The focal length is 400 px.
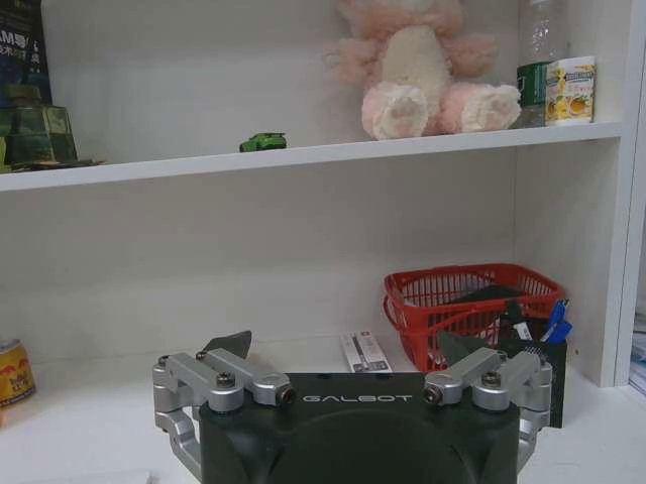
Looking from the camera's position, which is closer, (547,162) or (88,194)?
(547,162)

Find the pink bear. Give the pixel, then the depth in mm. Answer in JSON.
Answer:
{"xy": [419, 71], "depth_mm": 531}

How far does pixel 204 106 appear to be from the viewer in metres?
0.653

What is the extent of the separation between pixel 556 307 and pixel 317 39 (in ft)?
1.728

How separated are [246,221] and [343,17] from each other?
0.368 meters

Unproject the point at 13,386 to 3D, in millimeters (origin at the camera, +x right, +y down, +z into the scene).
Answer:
(-476, 212, 602)

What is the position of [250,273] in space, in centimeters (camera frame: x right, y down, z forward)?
(-13.4, 4.7, 71.9)

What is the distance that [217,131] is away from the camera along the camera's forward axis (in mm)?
662

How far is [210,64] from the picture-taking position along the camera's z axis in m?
0.638

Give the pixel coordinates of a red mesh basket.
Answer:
[469,308]

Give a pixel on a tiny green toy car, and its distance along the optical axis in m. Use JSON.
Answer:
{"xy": [263, 141], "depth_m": 0.503}

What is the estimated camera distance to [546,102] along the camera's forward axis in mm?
518

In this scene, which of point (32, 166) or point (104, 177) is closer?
point (104, 177)

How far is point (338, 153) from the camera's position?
0.444 metres

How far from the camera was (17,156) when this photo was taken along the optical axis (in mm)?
546

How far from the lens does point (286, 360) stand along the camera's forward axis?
0.680 metres

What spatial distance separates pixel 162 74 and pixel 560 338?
2.239 feet

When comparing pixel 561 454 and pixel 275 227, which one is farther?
pixel 275 227

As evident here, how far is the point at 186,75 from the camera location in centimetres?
64.0

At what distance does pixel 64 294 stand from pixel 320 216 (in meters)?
0.488
